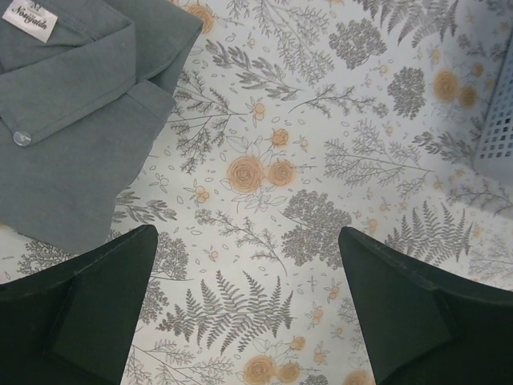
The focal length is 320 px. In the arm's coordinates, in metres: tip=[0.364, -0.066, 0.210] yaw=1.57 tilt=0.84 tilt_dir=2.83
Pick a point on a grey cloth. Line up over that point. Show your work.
Grey cloth: at (90, 92)
Spot straight below the gripper: (191, 197)
Gap right in the image ~ -0.085 m
Gap up in the image ~ 0.089 m
Image right, in the arm's axes = (cos(yaw), sin(yaw)) = (cos(1.57), sin(1.57)) = (0.001, 1.000)
Image up, in the arm's axes = (-sin(yaw), cos(yaw)) = (-1.000, 0.001)
Move = gap right * image right + gap up * image up = -0.085 * (0.001, 1.000) + 0.089 * (-1.000, 0.001) = (-0.089, -0.085) m
New position = tip + move = (0.364, -0.066) + (-0.089, -0.085) = (0.275, -0.151) m
Length of the move = sqrt((-0.089)**2 + (-0.085)**2) = 0.123 m
Lined up already (within 0.02 m)? 0.123 >= 0.02, so no
